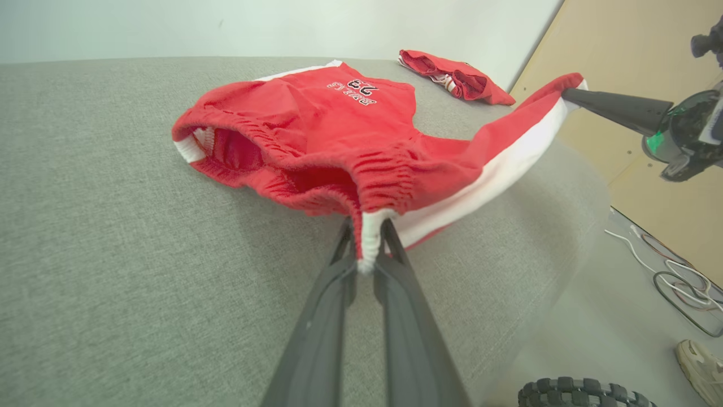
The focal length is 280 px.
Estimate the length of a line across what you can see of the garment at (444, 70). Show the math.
Physical size ≈ 19.9 cm
Opposite edges: (411, 50), (500, 103)
Size in the image = √((500 − 411)² + (103 − 50)²) = 104 px
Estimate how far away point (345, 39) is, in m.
0.657
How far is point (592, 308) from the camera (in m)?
0.769
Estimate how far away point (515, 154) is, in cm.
18.8
